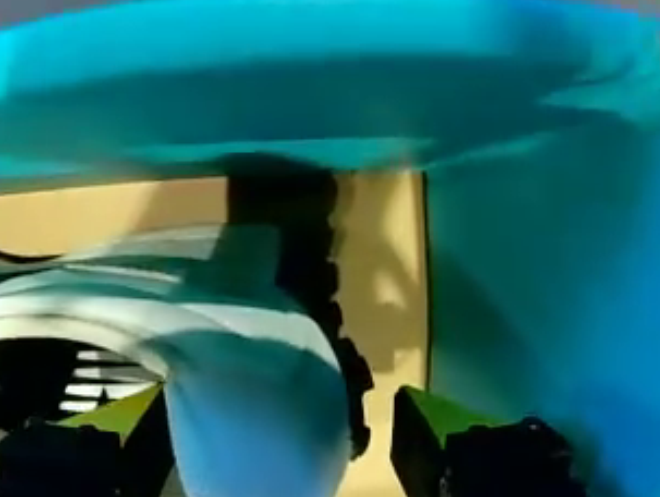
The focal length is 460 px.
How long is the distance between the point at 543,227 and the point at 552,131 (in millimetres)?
22

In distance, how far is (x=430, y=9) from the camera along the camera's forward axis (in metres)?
0.040

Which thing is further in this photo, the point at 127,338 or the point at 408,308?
the point at 408,308

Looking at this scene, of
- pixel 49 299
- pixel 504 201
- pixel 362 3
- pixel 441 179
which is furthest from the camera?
pixel 441 179

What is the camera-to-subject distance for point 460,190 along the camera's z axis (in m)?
0.145

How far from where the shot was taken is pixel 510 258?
113 millimetres

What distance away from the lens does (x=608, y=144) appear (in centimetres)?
6.7

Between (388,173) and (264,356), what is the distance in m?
0.106

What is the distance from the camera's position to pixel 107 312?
8.1 cm

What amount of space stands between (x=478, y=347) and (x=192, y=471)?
0.330 feet

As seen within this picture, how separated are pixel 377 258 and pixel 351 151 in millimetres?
70

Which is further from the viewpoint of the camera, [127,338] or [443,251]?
[443,251]

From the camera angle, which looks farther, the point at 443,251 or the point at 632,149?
the point at 443,251

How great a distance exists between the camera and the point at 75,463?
0.071 metres

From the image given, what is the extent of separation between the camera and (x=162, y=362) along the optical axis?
77mm

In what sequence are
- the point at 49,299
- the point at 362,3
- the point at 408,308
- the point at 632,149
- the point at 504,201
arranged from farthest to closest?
1. the point at 408,308
2. the point at 504,201
3. the point at 49,299
4. the point at 632,149
5. the point at 362,3

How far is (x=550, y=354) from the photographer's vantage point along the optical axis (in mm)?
94

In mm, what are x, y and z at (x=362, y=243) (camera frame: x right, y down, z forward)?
(13, -2, 179)

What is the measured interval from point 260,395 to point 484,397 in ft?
0.270

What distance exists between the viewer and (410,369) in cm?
18.7

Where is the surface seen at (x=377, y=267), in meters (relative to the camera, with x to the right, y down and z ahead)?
(0.019, 0.007, 0.181)

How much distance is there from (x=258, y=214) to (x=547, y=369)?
0.389 ft

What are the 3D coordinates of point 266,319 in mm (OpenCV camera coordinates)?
(-13, 15, 97)
